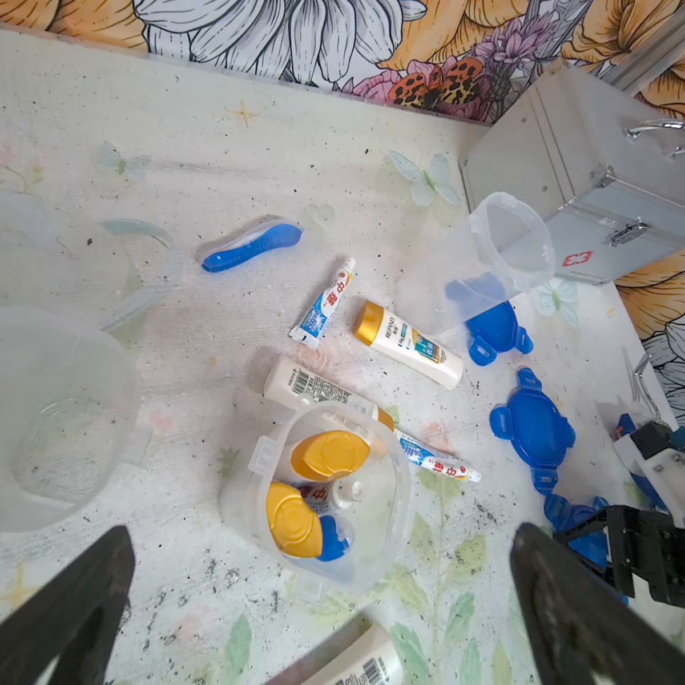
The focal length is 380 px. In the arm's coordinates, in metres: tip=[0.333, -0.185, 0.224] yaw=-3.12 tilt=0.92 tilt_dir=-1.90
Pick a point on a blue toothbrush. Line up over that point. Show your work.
Blue toothbrush: pixel (276, 234)
Spot straight below the gripper: (209, 513)
Offset right in the picture ~ 0.037 m
Offset up in the picture ~ 0.226 m
Picture right, in the arm's axes = (cos(yaw), sin(yaw)) = (cos(-3.12), sin(-3.12)) = (-1.000, -0.022)
Picture up, in the arm's axes = (-sin(yaw), cos(yaw)) = (0.022, -1.000)
Move = offset right * picture right + offset up * picture up = 0.037 * (-1.000, -0.022) + 0.226 * (0.022, -1.000) = (-0.032, -0.227) m
New position = tip + move = (0.333, -0.185) + (-0.032, -0.227) = (0.301, -0.412) m
Length of the move = sqrt((-0.032)**2 + (-0.227)**2) = 0.229 m
Lined up already (within 0.02 m)? 0.229 >= 0.02, so no
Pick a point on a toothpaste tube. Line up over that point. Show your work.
Toothpaste tube: pixel (310, 329)
Spot straight below the gripper: (209, 513)
Offset right in the picture ~ 0.074 m
Offset up in the picture ~ 0.142 m
Picture right, in the arm's axes = (cos(yaw), sin(yaw)) = (cos(-3.12), sin(-3.12)) = (-1.000, -0.022)
Picture up, in the arm's axes = (-sin(yaw), cos(yaw)) = (0.022, -1.000)
Move = offset right * picture right + offset up * picture up = 0.074 * (-1.000, -0.022) + 0.142 * (0.022, -1.000) = (-0.071, -0.144) m
New position = tip + move = (0.333, -0.185) + (-0.071, -0.144) = (0.262, -0.329) m
Length of the move = sqrt((-0.071)**2 + (-0.144)**2) = 0.161 m
Lined up already (within 0.02 m)? 0.161 >= 0.02, so no
